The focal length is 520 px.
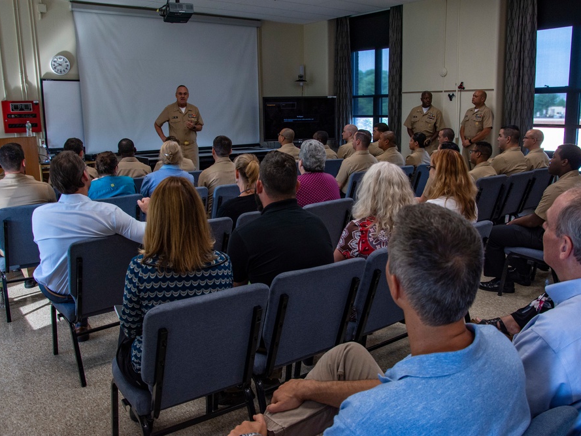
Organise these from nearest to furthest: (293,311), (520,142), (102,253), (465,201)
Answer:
(293,311)
(102,253)
(465,201)
(520,142)

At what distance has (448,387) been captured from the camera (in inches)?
41.2

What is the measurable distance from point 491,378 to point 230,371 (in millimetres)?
1274

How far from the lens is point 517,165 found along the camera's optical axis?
5.67 metres

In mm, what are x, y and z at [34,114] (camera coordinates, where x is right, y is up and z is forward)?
(-3852, 1553, 7833)

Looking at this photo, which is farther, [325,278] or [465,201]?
[465,201]

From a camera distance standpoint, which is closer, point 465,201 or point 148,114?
point 465,201

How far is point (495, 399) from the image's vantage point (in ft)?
3.52

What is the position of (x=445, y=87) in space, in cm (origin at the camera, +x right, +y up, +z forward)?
(261, 220, 868)

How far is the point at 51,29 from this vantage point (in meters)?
8.00

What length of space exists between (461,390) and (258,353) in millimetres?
1426

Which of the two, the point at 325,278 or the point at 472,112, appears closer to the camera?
the point at 325,278

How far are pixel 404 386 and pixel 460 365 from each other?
0.12 metres

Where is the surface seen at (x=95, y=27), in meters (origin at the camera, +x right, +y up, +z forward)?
(-3.17, 3.09, 8.43)

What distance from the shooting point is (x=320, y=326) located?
2371 mm

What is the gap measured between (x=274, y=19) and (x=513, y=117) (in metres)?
4.95

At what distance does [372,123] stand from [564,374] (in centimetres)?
944

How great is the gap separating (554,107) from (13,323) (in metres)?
7.61

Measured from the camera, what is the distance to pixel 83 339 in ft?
11.3

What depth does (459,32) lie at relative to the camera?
27.3 ft

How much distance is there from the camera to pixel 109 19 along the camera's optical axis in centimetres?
857

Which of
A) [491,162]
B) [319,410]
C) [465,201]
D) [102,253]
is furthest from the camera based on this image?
[491,162]

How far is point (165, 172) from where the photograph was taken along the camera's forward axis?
15.1 feet
